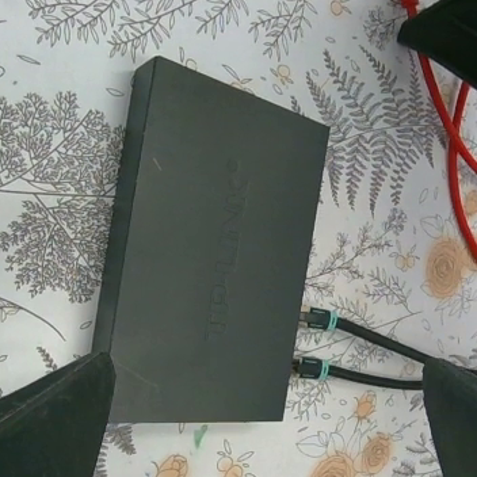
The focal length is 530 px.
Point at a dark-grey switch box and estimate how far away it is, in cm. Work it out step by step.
Location: (220, 171)
Opposite edges: (182, 421), (233, 88)
Size in pixels = sqrt((233 - 182)^2 + (421 - 88)^2) = 337 px
Actual size: about 15.7 cm
Distance = focal length * actual size / size in pixels = 530 * 15.7 / 337 = 24.7 cm
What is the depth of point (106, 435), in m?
0.254
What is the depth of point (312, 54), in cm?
29.8
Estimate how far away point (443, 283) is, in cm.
38.8
